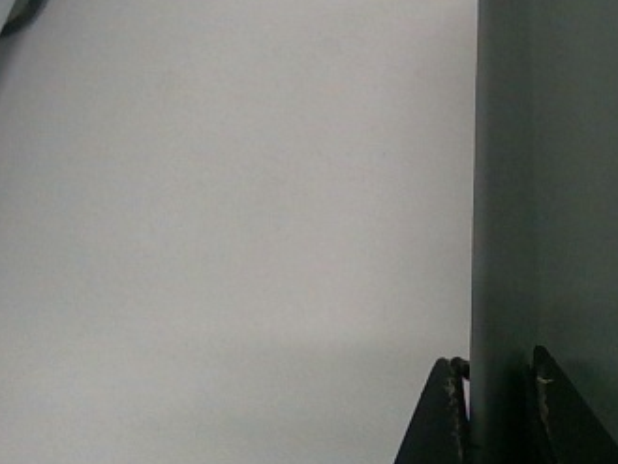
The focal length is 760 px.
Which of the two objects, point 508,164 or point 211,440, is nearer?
point 508,164

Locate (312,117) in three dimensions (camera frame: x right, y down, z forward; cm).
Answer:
(0.1, -3.3, 21.4)

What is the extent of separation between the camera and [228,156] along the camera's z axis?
21.9cm

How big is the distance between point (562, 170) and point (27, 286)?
0.17m

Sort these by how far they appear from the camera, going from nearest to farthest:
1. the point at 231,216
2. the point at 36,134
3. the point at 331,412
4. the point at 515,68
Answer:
the point at 515,68 < the point at 331,412 < the point at 231,216 < the point at 36,134

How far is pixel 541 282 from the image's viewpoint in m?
0.11

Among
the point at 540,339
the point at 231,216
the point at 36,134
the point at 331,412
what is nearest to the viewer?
the point at 540,339

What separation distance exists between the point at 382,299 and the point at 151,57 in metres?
0.11

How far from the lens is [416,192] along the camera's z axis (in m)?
0.19

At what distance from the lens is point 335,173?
0.20 meters

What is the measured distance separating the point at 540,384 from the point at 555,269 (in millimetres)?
32

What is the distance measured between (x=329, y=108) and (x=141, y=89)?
6.1 centimetres

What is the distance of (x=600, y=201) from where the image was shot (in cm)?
11.5

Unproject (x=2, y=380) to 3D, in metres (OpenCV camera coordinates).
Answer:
(-0.083, 0.041, 0.221)

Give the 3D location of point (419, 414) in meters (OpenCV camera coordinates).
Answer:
(0.012, 0.020, 0.084)

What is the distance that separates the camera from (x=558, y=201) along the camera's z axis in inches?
4.66

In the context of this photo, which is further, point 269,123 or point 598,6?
point 269,123

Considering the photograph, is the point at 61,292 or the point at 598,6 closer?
the point at 598,6

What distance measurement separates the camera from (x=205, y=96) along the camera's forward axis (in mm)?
228

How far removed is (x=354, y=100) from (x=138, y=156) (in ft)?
0.21

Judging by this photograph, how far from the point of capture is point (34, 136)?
0.818 ft

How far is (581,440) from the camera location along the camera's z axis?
0.08 metres
